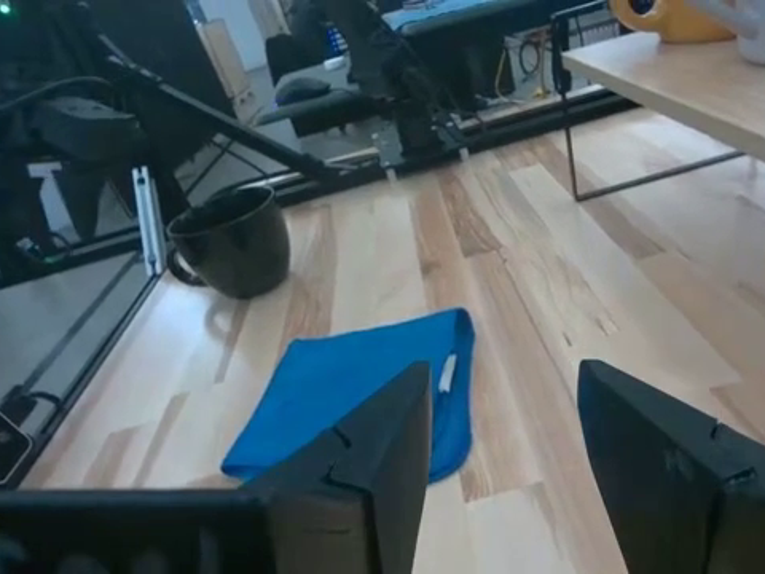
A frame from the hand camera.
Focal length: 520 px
Which direction, as seen by the camera, would carry the yellow mug at (682, 26) away from the black mug at (228, 233) rather than toward it: left or right?
=> Right
Which way would a fan aimed from the yellow mug at (682, 26) at the black mug at (228, 233) push the air, right or left as seen by the camera?
=> Left
Trimming the image from the top edge downward, which of the yellow mug at (682, 26) or the black mug at (228, 233) stays visible longer?
=> The black mug
